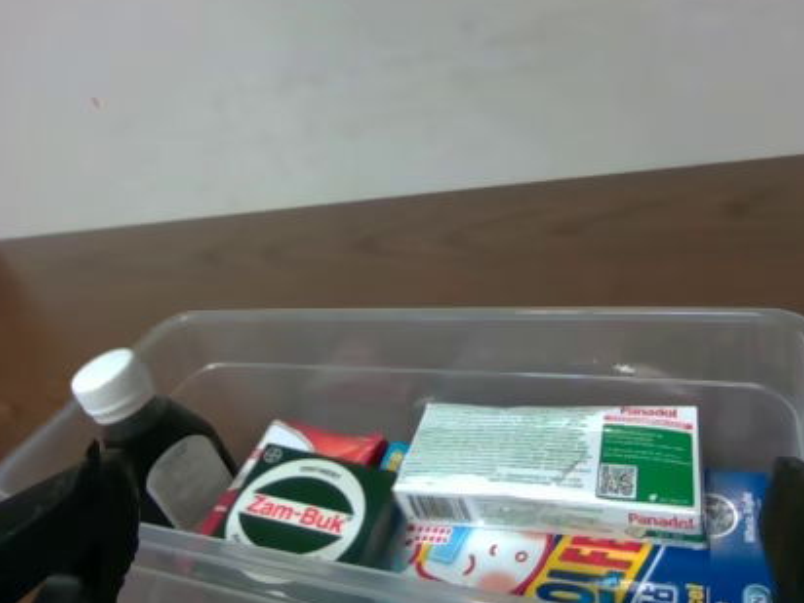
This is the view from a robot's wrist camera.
> If the robot pushed the barcode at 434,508 sideways toward the dark bottle at 172,445, would it push to the right or left, as seen by the camera?
a: left b: right
a
> When adding a border on one side to centre the dark bottle at 172,445, which side gets the border, left or right?
a: left b: right
a
> A horizontal scan of the image sees the barcode before the white cap at 112,385. At which edge, left or right, does the scan finish?
a: left b: right
a
